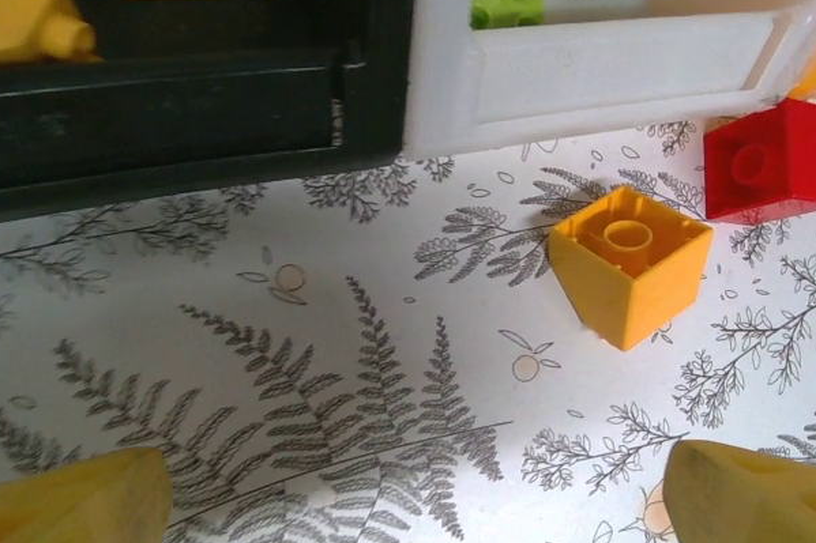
If a plate must go to the left of both the orange-yellow lego located at <627, 256> and the red lego located at <773, 158> in the image, which one must it go beside, the red lego located at <773, 158> or the orange-yellow lego located at <627, 256>?
the orange-yellow lego
Which way would a fan aimed from the orange-yellow lego located at <627, 256> at the red lego located at <773, 158> push the air, right or left as seen by the camera?
right
